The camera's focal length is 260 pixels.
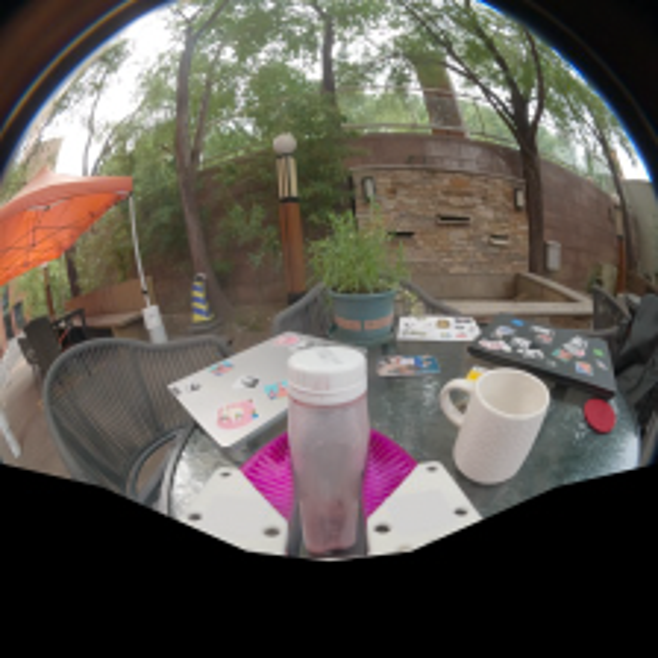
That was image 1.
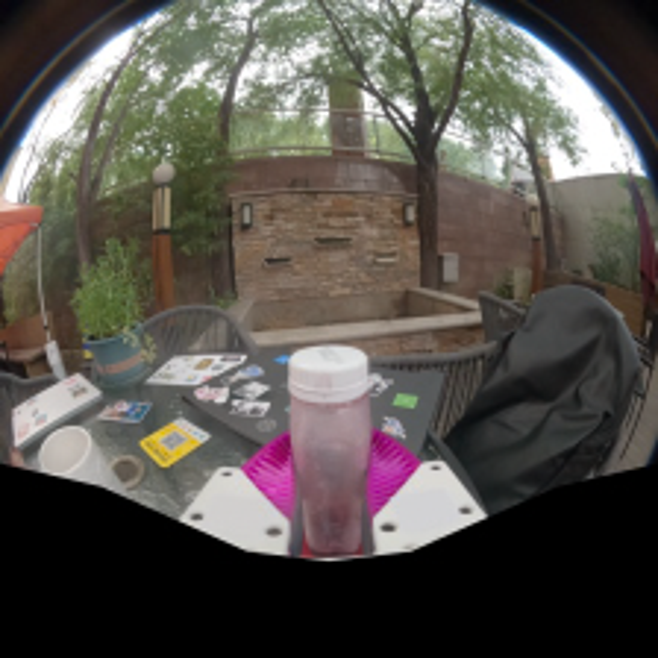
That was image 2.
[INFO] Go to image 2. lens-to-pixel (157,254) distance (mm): 2085
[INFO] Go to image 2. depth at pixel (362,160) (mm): 3135
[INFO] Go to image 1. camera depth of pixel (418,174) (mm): 2860
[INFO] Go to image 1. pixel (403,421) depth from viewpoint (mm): 295
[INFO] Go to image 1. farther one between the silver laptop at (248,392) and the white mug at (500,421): silver laptop
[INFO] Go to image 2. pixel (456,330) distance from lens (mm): 2336
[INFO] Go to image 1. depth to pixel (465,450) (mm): 188
